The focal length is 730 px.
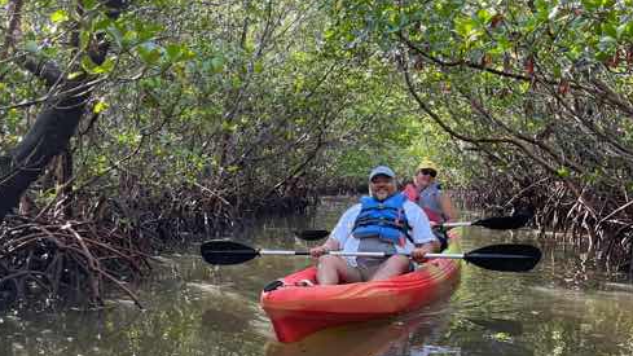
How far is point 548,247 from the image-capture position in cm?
1140

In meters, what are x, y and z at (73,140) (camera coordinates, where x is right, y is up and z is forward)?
(-2.47, 0.38, 7.32)

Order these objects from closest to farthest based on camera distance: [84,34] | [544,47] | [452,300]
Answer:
[84,34]
[544,47]
[452,300]

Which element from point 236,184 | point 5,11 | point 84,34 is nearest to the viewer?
point 84,34

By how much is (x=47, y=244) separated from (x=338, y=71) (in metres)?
6.60

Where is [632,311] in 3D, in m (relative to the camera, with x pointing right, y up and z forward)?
(2.63, -1.11, 6.16)

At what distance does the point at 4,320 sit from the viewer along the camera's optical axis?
16.4 feet

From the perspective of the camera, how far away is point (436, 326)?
5.40m

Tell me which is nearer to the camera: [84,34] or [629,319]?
[84,34]

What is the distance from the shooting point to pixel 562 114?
7.56m

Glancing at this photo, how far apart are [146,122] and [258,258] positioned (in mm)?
2106

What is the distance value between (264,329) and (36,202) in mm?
2723

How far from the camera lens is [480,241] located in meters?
12.5

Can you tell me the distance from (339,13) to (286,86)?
15.0 ft

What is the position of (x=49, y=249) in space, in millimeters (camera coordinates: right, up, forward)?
(-2189, -584, 5901)

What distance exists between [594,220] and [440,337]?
5.51 metres

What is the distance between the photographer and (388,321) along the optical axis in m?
5.40

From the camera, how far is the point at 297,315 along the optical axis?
14.9ft

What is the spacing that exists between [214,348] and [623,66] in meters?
4.15

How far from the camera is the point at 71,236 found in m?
5.84

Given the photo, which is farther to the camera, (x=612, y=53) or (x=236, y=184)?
(x=236, y=184)

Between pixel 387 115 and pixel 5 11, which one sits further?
pixel 387 115

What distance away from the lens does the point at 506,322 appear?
18.3 feet
